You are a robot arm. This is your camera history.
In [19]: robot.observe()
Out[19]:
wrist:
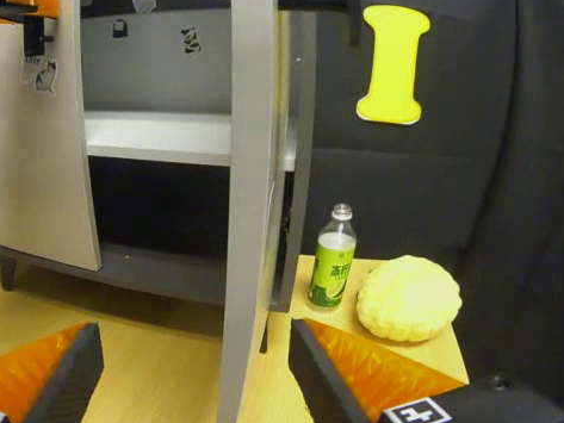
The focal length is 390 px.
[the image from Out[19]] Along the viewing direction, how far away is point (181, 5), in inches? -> About 22.4 inches
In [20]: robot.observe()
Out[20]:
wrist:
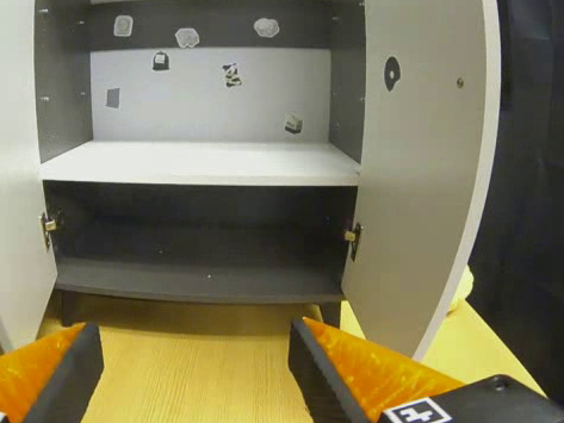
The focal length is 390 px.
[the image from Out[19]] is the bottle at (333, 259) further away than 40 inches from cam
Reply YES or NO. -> NO
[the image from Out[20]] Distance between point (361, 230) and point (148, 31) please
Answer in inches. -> About 22.9 inches
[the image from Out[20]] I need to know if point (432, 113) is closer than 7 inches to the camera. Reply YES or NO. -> NO
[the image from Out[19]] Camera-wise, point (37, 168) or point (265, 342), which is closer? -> Point (37, 168)
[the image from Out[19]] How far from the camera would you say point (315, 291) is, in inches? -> About 25.6 inches
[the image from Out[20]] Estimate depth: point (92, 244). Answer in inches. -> About 26.3 inches
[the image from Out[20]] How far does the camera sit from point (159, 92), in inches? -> About 27.4 inches
